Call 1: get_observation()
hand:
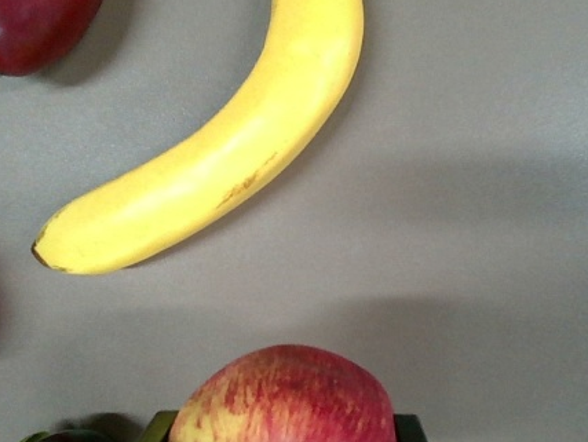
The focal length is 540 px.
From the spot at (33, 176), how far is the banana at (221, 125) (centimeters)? ~10.7 cm.
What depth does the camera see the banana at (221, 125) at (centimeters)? ~21.3 cm.
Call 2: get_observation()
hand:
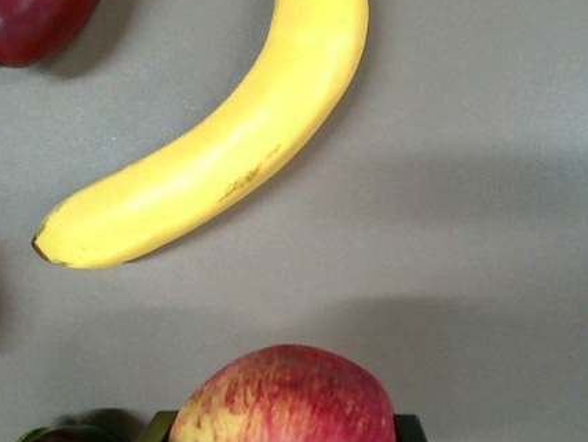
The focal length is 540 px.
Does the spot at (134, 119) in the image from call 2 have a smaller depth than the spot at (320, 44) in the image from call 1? No.
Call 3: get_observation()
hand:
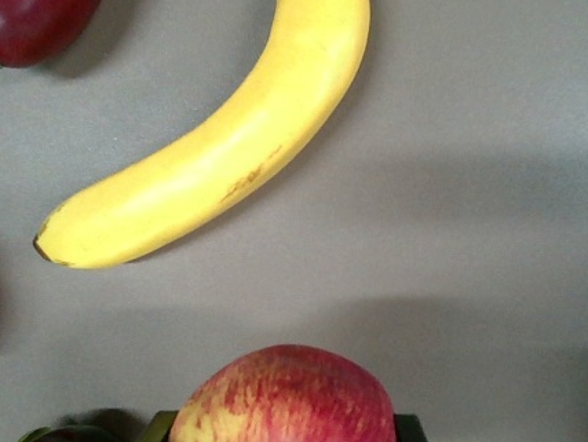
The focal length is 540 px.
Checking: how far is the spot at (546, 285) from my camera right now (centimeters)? ~24.0 cm.
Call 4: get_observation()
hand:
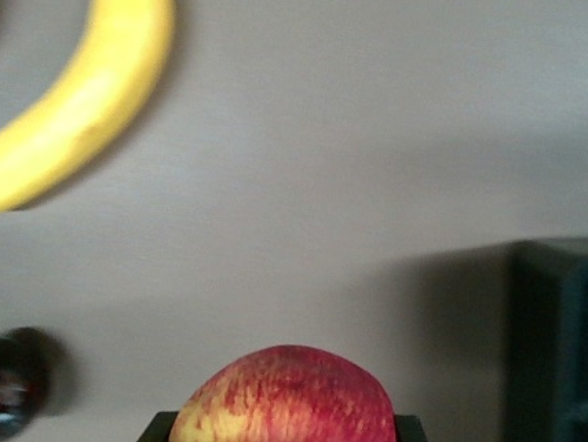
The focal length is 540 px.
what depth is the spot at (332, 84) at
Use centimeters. ~31.1 cm.
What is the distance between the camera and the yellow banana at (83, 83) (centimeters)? ~28.4 cm.
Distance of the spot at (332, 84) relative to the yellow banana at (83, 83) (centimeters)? ~13.4 cm.
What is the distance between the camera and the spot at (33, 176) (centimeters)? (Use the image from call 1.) ~26.0 cm.
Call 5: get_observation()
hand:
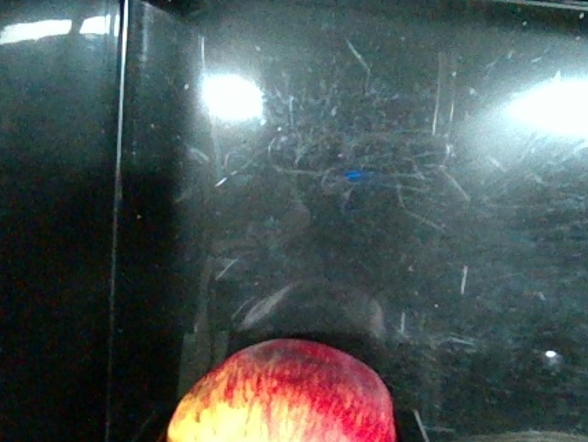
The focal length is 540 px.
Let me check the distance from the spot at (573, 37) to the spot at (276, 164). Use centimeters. ~9.7 cm.
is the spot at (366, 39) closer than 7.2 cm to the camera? No.
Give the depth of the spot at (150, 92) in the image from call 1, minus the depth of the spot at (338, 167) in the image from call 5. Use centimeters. 8.2 cm.
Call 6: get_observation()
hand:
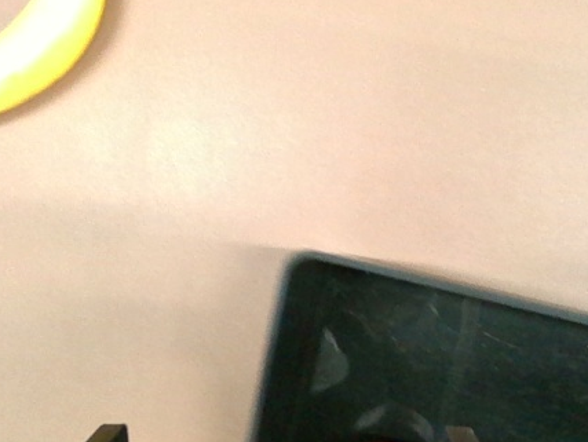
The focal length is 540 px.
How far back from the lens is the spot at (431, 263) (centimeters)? ~34.6 cm.
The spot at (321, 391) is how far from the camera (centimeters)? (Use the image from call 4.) ~13.3 cm.
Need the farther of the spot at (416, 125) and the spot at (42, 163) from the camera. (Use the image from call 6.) The spot at (42, 163).
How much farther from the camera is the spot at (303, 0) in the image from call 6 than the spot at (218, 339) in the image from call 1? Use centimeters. 10.3 cm.
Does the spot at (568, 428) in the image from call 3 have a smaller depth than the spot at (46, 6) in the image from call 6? Yes.
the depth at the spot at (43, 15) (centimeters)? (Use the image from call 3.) ~21.3 cm.
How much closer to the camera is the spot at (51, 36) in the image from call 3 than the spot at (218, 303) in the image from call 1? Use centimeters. 3.7 cm.
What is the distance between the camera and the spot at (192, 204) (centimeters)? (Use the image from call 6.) ~38.3 cm.
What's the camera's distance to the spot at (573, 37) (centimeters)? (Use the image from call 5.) ~15.6 cm.
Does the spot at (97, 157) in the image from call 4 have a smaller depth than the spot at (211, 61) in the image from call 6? Yes.
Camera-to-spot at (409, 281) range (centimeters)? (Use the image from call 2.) ~24.6 cm.
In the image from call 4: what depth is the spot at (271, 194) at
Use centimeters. ~32.2 cm.
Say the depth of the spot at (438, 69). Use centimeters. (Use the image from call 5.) ~16.3 cm.
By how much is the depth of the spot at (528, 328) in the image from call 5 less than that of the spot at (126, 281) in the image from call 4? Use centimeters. 16.8 cm.
